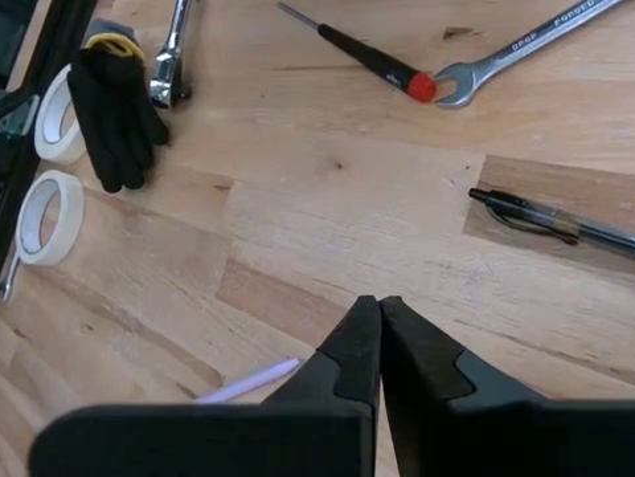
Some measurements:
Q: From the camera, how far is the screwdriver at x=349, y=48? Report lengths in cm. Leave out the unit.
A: 28.4
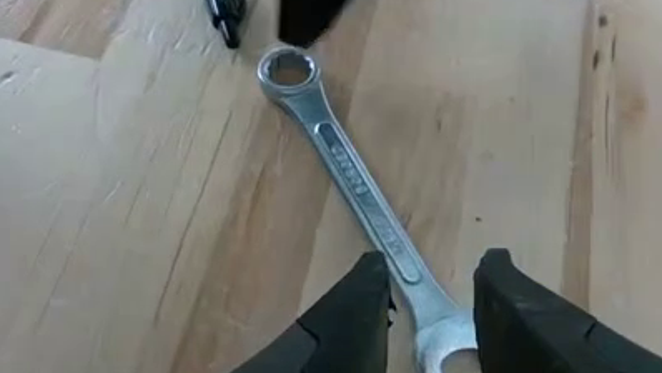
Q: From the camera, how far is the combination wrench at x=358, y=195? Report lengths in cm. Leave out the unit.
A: 17.3
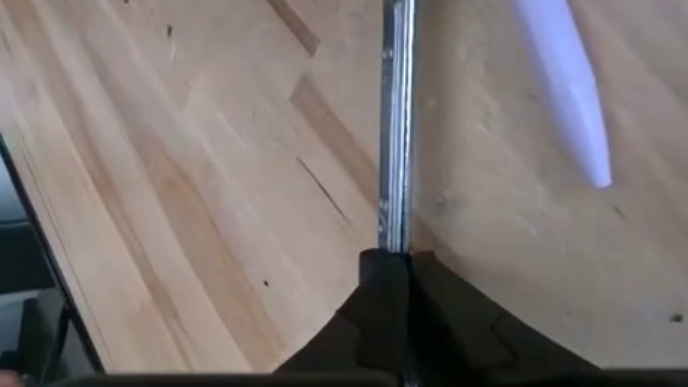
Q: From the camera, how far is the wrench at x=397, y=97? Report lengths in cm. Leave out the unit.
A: 10.7
